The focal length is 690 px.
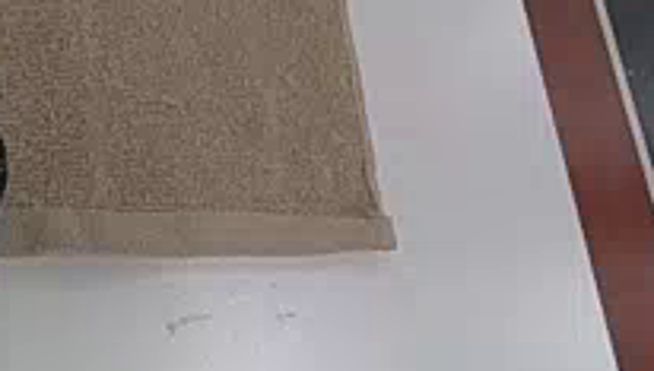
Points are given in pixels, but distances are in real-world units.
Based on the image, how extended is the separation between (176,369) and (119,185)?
0.222 ft

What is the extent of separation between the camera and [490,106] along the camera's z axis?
437mm

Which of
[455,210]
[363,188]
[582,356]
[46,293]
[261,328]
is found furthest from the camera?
[582,356]

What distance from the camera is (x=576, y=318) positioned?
440 millimetres

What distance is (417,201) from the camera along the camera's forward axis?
361 millimetres

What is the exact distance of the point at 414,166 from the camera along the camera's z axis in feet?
1.201

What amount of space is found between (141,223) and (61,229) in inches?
1.19

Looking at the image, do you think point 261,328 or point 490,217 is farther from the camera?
point 490,217

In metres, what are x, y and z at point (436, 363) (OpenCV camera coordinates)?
(0.050, 0.084, 0.338)

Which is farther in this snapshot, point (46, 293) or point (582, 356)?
point (582, 356)

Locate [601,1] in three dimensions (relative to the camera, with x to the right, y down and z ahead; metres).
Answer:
(1.145, -0.782, 3.053)

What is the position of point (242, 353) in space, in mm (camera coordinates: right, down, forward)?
(-32, 63, 258)

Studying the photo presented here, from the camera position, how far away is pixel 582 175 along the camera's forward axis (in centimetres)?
246.0

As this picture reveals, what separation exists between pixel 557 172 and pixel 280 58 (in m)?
0.236

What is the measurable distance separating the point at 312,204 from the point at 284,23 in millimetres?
88

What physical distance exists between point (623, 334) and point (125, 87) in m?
2.400

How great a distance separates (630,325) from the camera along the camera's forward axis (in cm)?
242.3

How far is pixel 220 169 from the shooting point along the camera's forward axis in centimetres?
27.5

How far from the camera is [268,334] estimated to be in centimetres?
27.0

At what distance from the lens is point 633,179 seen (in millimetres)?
2772

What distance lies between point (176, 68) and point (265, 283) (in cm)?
9.4

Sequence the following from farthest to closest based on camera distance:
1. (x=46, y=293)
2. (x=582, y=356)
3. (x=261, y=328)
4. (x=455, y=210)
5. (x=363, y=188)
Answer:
(x=582, y=356) → (x=455, y=210) → (x=363, y=188) → (x=261, y=328) → (x=46, y=293)

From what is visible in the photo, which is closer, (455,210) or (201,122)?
(201,122)
